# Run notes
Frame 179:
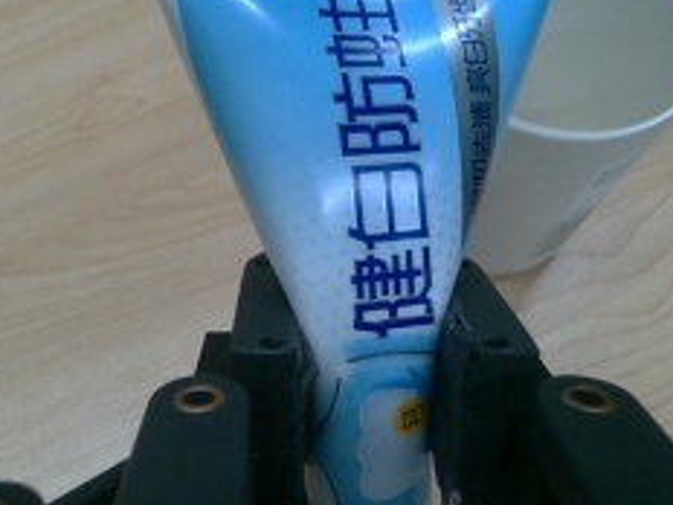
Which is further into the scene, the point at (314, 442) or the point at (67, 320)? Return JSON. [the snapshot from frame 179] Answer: {"result": "point at (67, 320)"}
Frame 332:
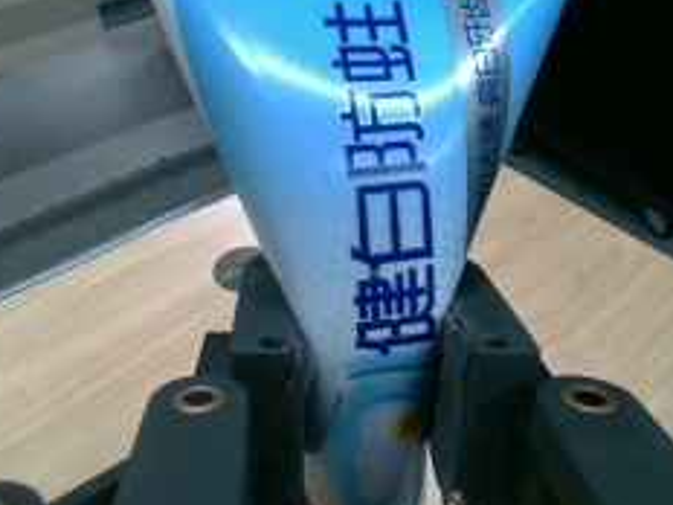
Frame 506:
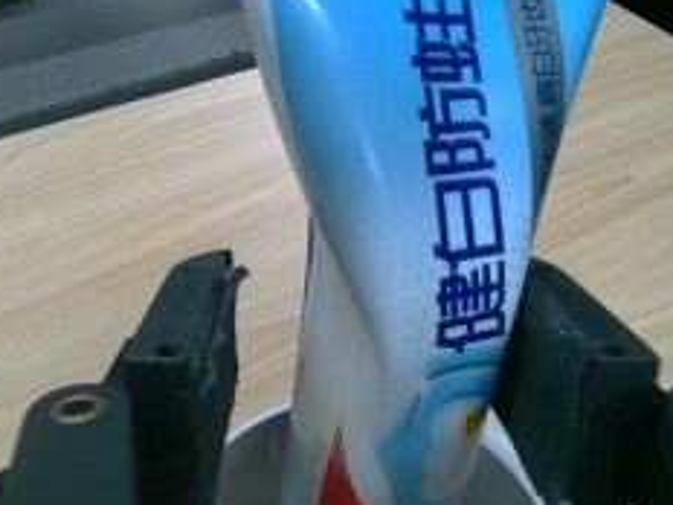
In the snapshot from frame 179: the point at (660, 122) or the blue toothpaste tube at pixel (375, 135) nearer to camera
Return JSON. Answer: {"result": "blue toothpaste tube at pixel (375, 135)"}
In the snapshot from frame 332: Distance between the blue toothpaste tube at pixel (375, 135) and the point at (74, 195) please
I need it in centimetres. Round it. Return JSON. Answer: {"result_cm": 166}
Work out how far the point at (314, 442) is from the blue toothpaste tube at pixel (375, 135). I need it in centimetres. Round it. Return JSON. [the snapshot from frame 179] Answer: {"result_cm": 4}
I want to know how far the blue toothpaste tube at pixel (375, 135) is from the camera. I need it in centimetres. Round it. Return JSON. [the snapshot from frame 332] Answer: {"result_cm": 8}
